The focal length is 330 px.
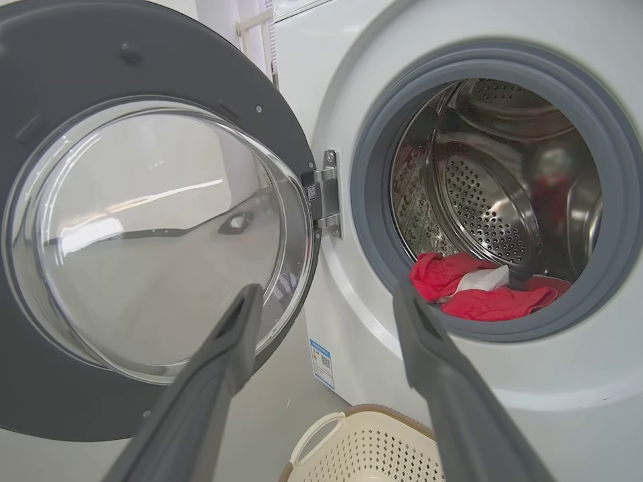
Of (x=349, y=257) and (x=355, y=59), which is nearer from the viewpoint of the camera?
(x=355, y=59)

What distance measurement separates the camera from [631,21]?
9.31 inches

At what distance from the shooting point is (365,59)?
418 millimetres

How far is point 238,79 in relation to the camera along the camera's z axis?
0.40 meters

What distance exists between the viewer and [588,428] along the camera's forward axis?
317 millimetres

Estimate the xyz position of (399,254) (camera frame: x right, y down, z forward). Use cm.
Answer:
(12.6, 2.1, 53.9)

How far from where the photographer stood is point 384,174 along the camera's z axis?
1.698ft

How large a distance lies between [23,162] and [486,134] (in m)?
0.73

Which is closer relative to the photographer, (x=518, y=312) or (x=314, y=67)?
(x=518, y=312)

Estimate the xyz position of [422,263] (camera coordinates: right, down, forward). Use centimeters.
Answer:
(15.7, 3.5, 51.3)

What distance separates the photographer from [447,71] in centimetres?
34.8

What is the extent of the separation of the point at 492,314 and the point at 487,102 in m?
0.45

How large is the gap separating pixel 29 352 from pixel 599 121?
20.61 inches

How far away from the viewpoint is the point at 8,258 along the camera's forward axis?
0.25 meters

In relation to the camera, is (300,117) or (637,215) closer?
(637,215)

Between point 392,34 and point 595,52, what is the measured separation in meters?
0.20

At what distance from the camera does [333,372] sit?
0.67 m

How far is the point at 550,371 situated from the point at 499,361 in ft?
0.18

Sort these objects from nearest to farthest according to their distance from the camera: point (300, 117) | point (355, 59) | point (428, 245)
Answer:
point (355, 59) < point (300, 117) < point (428, 245)

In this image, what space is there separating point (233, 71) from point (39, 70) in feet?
0.63

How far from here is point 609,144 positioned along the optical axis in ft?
0.87

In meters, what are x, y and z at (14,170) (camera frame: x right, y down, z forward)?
(-0.247, -0.057, 0.257)

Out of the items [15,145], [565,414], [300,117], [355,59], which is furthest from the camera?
[300,117]
